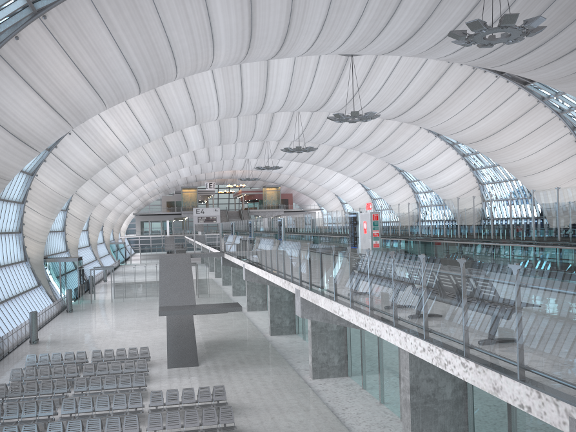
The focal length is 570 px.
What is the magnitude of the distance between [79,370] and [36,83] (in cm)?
1309

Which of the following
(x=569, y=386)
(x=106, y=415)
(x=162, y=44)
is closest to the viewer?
(x=569, y=386)

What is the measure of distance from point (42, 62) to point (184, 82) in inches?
725

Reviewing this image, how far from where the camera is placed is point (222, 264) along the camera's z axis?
33.3m

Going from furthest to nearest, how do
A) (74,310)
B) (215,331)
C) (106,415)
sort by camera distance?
(74,310), (215,331), (106,415)

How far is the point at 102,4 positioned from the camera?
23.9 metres

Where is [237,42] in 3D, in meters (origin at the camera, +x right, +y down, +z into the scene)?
(-2.60, -8.99, 29.62)

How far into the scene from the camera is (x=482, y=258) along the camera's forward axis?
14.5 m

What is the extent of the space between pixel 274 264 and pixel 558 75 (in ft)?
94.1

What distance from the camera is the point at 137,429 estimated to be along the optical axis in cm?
1689

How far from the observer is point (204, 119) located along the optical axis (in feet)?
161

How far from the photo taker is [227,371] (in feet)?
83.3

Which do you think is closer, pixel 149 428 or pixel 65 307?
pixel 149 428

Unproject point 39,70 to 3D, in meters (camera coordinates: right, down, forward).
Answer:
(-10.85, -6.36, 24.93)

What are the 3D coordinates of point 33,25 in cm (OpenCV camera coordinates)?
(-1035, -774, 2319)

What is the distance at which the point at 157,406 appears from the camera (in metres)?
19.8

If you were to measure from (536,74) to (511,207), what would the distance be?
2586 cm

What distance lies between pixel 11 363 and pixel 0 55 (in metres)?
14.8

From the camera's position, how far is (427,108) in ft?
167

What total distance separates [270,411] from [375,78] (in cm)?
3327

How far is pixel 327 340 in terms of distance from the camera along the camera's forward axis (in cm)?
2423

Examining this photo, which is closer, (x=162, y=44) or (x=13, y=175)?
(x=162, y=44)

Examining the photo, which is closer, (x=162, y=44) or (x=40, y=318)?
(x=162, y=44)
